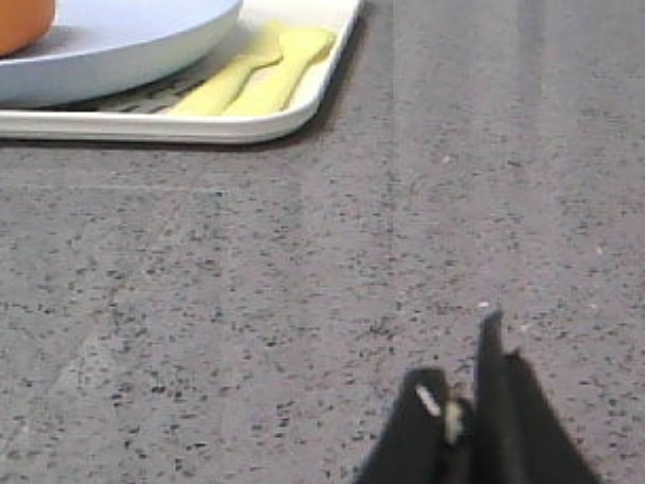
which one is more distant pixel x=487, y=280 or pixel x=155, y=142
pixel x=155, y=142

How far does the camera sit from pixel x=430, y=125?
approximately 45.2 cm

If you measured from the camera, how much farther would pixel x=392, y=356 be than pixel x=502, y=408?
approximately 19.6 cm

Estimate the camera's range to pixel x=111, y=220.
approximately 38.1 cm

Distance of pixel x=354, y=98 from the lens?
approximately 48.9 cm

